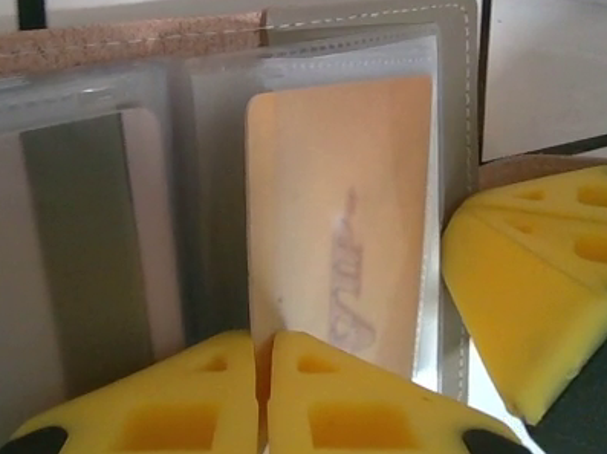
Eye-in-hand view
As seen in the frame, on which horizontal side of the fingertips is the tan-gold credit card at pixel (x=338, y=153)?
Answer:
right
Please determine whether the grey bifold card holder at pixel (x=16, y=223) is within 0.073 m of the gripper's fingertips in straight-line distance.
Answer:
yes
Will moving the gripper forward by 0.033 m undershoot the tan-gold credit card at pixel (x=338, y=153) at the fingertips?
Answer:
no
